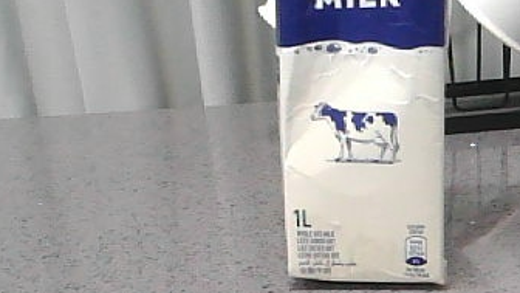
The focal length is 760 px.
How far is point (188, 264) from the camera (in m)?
0.405
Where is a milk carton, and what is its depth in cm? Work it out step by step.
Position in the image: (362, 86)
Edge pixels: (279, 80), (444, 83)
Span in the image = √((444 - 279)² + (83 - 80)²) = 165 px
Actual span ≈ 7.1 cm
Distance = focal length × actual span / span in the image = 760 × 7.1 / 165 = 32.7 cm
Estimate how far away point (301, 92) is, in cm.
33.0
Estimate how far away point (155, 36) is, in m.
0.758
